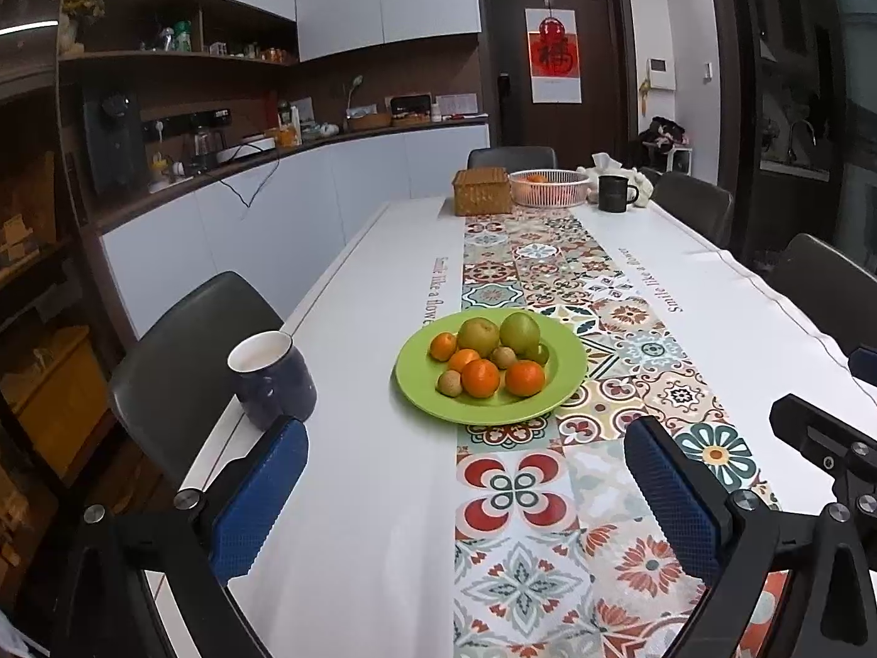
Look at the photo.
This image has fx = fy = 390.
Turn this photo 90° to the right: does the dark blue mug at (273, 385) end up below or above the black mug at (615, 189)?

Above.

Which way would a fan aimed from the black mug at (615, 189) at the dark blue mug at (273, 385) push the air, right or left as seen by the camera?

Left.

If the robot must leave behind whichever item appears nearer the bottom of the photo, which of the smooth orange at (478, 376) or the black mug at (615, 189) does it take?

The black mug.

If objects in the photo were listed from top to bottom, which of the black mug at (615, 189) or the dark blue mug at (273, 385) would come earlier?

The black mug.

